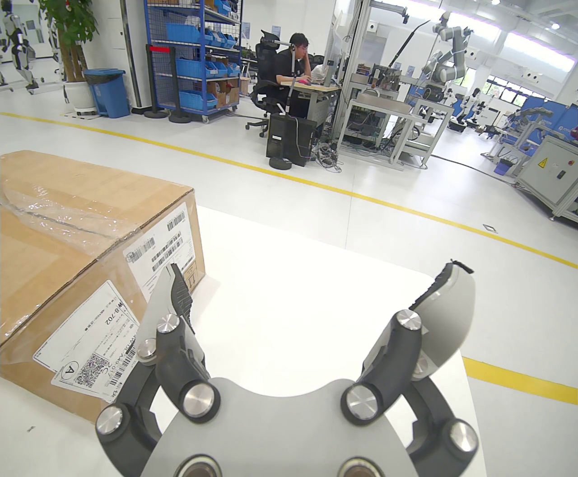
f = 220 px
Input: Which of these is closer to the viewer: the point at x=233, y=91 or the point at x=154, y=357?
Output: point at x=154, y=357
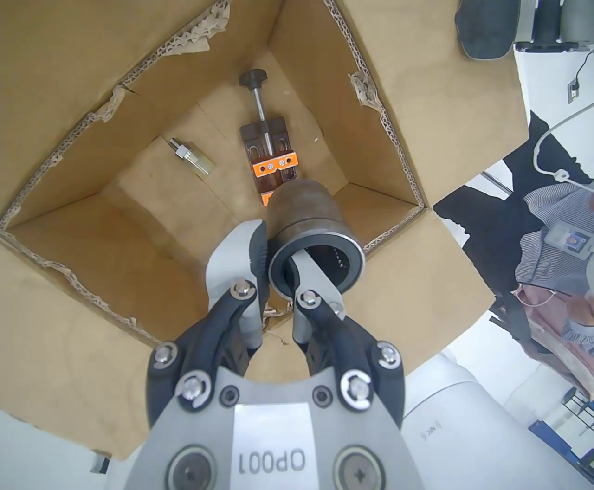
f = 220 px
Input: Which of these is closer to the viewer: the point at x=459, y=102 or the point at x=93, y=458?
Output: point at x=459, y=102
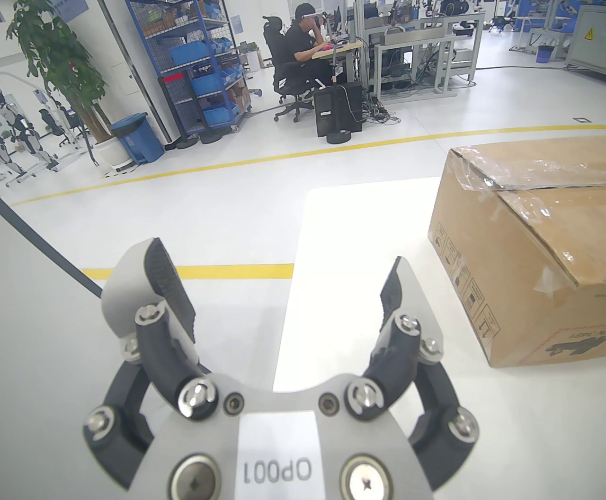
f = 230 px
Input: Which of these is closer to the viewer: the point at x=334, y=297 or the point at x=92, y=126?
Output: point at x=334, y=297
